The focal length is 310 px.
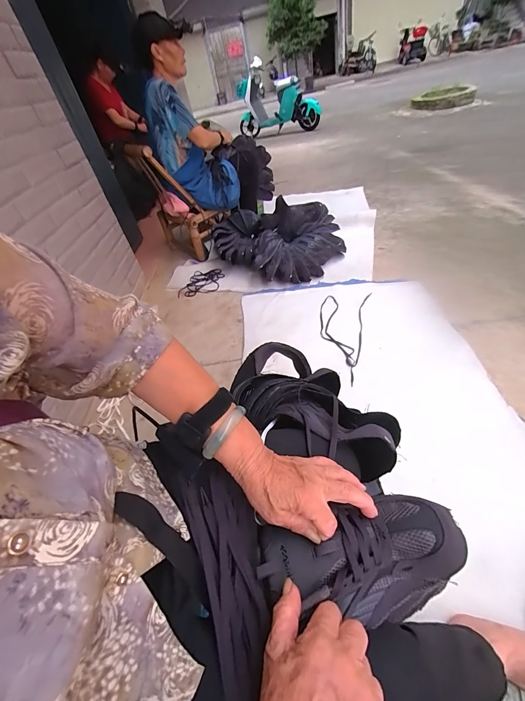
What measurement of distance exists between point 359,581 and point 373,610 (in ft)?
0.157

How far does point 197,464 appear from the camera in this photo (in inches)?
14.04

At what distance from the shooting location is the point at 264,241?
4.688 feet

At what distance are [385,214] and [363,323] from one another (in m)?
1.095

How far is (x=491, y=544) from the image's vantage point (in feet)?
2.038

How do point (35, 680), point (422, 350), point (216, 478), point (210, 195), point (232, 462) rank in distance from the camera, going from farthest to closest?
point (210, 195) → point (422, 350) → point (216, 478) → point (232, 462) → point (35, 680)

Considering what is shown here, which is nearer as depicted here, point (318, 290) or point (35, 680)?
point (35, 680)

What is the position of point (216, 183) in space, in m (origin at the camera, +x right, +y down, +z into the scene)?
(-0.234, -0.850, 1.568)

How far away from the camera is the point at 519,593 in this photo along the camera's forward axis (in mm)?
568

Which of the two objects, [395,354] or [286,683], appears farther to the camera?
[395,354]

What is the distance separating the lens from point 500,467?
71.1 cm

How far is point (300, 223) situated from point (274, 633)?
4.804ft

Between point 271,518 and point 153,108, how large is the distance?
1.751m

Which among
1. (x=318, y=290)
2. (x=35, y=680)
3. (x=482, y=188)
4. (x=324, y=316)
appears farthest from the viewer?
(x=482, y=188)

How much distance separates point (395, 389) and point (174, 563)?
31.34 inches

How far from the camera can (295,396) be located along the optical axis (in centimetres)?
53.5

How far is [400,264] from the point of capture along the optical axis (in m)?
1.463

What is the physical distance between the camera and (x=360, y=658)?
231 millimetres

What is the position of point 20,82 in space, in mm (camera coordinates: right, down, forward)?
(-765, -846, 973)

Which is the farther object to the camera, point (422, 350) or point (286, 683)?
point (422, 350)

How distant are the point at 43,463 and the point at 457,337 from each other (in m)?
1.183

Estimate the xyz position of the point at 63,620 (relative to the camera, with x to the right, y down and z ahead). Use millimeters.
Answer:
(-100, 136, 155)

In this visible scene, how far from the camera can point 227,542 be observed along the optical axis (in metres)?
0.338
